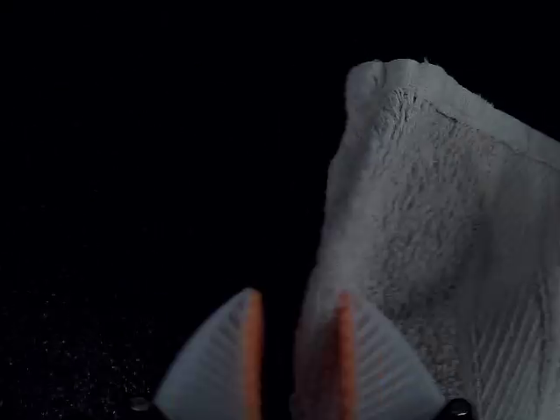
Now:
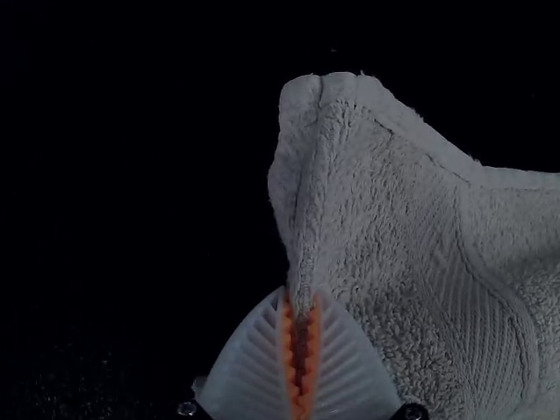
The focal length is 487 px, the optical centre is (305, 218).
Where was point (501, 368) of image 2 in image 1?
out of view
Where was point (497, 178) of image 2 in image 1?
out of view
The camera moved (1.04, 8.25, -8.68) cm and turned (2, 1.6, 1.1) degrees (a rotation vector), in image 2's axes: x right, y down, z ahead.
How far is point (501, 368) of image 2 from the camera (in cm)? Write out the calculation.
In image 1: out of view, so can't triangulate
Depth ≈ 14.9 cm
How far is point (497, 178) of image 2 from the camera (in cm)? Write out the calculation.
In image 1: out of view, so can't triangulate
Depth ≈ 16.5 cm
